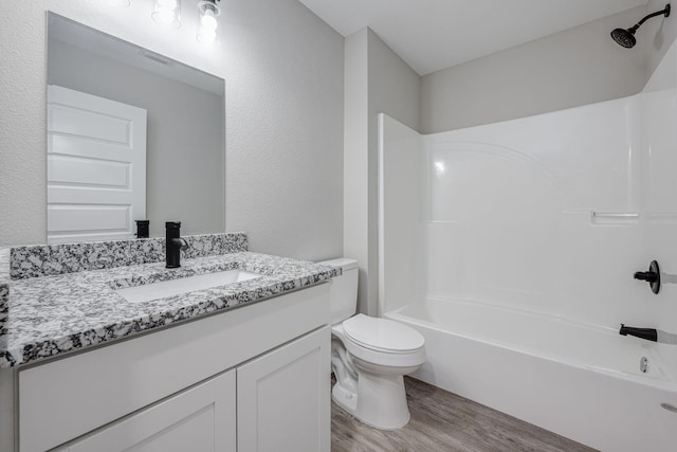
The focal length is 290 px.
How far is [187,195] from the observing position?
1.31 m

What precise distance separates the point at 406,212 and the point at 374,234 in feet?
1.55

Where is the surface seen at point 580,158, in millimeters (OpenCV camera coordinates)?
(1707, -478, 2043)

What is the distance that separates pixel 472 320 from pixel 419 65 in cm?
227

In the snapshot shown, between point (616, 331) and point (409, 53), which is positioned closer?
point (616, 331)

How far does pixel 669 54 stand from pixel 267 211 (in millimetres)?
2130

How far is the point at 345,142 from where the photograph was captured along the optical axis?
221 cm

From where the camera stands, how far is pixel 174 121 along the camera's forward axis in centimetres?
128

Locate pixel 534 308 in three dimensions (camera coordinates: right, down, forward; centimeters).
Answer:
(146, 62, 216)

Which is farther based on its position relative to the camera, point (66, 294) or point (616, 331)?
point (616, 331)

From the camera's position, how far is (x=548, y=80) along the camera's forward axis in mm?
2193

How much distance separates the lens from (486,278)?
2391mm

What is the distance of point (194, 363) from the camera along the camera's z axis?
2.34ft

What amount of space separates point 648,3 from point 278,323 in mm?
2859

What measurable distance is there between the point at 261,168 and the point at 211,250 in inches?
20.6

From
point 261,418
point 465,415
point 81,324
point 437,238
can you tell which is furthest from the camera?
point 437,238

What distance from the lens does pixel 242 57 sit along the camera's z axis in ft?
4.93

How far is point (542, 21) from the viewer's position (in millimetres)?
2016

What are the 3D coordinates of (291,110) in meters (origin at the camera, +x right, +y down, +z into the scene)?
(-0.29, -0.71, 1.78)

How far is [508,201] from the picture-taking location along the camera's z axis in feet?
7.55

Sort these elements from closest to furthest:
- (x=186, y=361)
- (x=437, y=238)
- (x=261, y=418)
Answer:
(x=186, y=361) → (x=261, y=418) → (x=437, y=238)

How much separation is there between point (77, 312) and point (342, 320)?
1.54 meters

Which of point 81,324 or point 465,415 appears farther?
point 465,415
